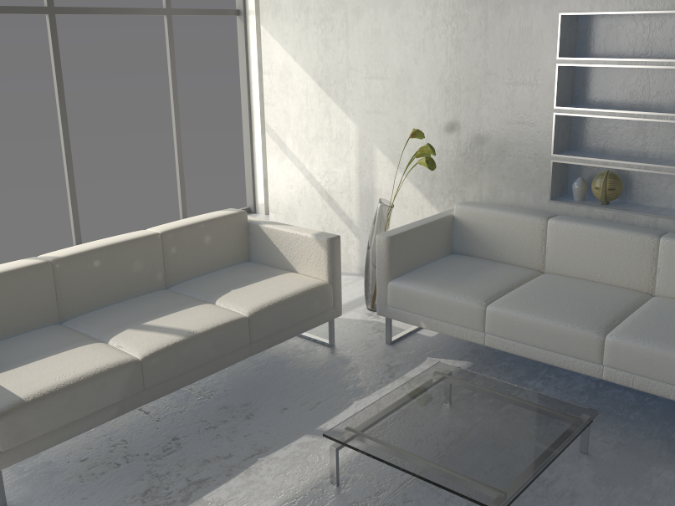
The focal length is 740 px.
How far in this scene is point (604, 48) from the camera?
381 cm

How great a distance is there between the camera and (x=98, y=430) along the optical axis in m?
3.16

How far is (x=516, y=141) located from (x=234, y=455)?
2258 millimetres

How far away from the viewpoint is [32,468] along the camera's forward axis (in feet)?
9.52

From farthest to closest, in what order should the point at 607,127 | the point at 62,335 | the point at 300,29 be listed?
1. the point at 300,29
2. the point at 607,127
3. the point at 62,335

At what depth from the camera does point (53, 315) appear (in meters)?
3.32

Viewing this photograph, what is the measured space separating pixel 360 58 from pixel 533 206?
145 centimetres

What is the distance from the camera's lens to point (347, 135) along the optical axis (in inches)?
190

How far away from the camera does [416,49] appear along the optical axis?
433cm

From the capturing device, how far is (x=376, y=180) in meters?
4.76

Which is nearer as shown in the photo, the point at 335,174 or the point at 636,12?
the point at 636,12

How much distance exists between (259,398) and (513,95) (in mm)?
2088

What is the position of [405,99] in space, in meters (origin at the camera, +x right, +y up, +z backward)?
(0.41, 0.93, -4.46)

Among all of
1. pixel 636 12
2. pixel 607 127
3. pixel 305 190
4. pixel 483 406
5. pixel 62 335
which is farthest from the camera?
pixel 305 190

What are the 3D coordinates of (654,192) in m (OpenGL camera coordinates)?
(1.66, 0.31, -3.82)

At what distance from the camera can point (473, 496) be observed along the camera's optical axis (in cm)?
233

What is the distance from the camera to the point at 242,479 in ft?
9.15

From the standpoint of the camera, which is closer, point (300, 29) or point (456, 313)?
point (456, 313)

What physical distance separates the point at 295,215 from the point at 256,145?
1444 millimetres

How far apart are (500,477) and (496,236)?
1.79 metres

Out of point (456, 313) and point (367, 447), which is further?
point (456, 313)

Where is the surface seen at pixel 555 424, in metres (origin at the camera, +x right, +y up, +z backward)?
(0.81, -0.63, -2.73)

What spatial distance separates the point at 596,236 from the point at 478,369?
2.88ft
